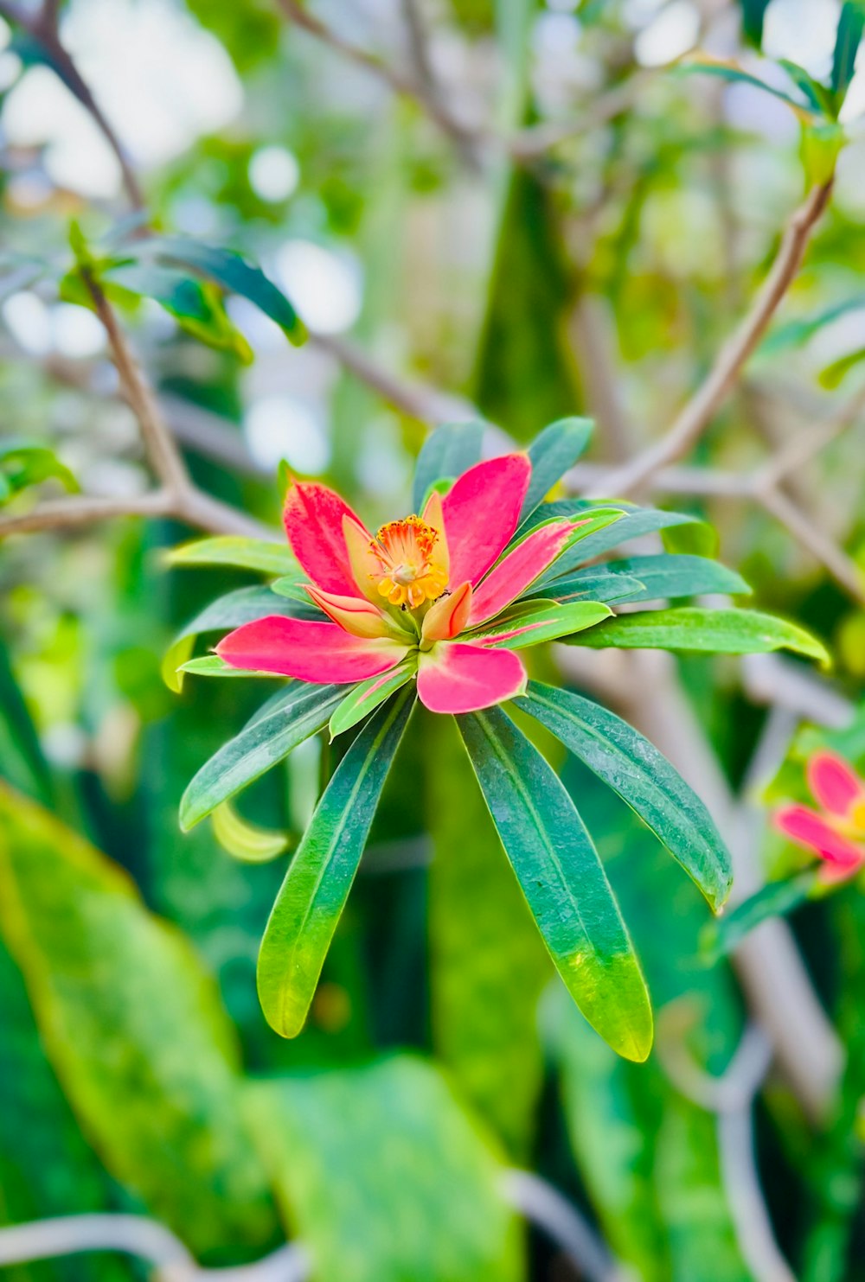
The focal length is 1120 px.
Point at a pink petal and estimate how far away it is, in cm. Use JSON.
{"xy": [308, 650], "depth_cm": 23.4}
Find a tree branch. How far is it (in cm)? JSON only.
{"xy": [727, 357], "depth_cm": 34.4}
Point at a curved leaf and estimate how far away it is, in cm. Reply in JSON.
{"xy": [562, 880], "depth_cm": 21.9}
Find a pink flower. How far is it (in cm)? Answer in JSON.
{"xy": [411, 592], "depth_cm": 25.1}
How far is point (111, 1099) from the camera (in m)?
0.506
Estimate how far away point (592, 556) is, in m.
0.260
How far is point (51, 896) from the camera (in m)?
0.512
